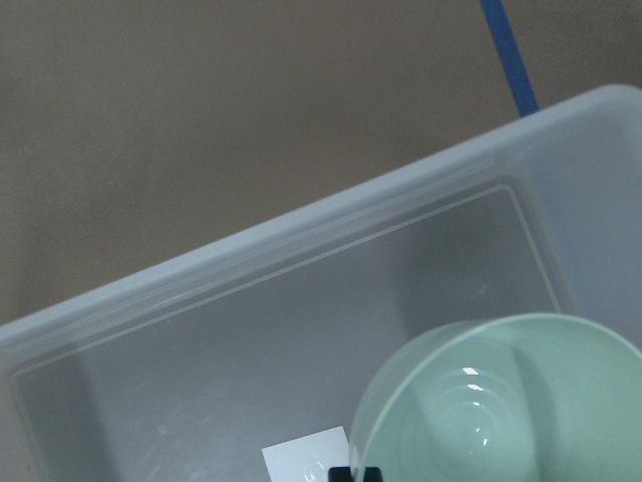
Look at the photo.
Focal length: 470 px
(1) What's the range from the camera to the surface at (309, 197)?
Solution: 25.2 cm
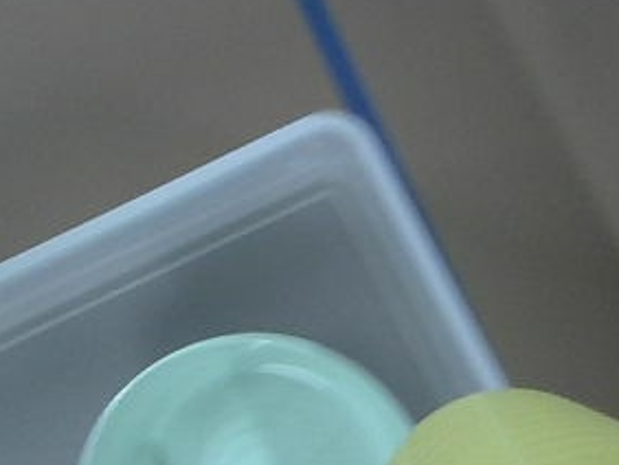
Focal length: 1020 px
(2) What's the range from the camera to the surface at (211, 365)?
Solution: 37.2 cm
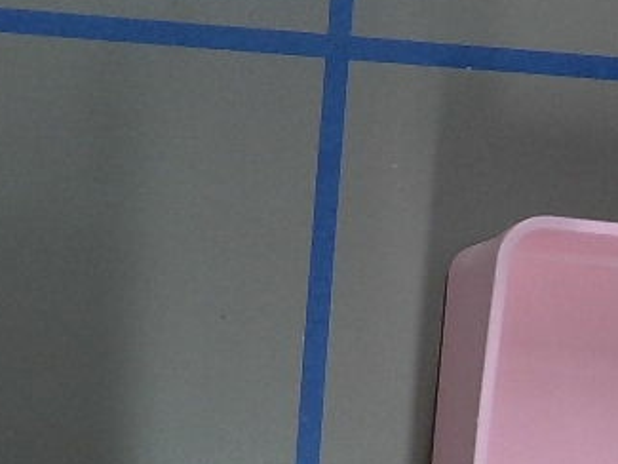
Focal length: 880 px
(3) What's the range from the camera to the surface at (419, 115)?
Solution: 37.9 cm
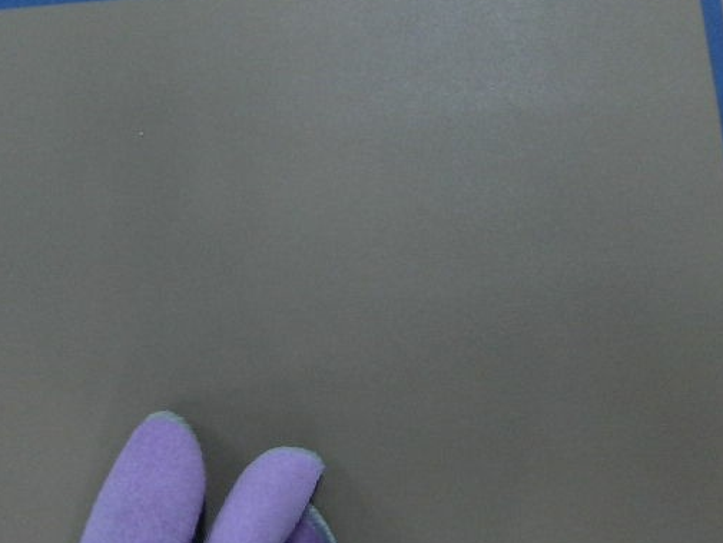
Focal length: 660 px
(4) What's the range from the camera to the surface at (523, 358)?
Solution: 29.4 cm
